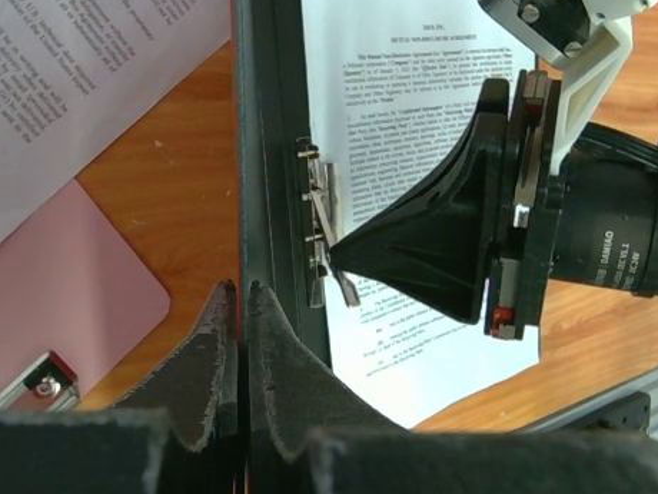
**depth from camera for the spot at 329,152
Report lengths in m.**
0.362 m

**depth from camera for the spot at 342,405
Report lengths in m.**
0.081 m

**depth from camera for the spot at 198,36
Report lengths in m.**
0.300 m

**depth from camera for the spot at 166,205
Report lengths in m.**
0.302 m

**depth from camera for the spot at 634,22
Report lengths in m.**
0.558 m

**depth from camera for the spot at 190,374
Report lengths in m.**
0.089 m

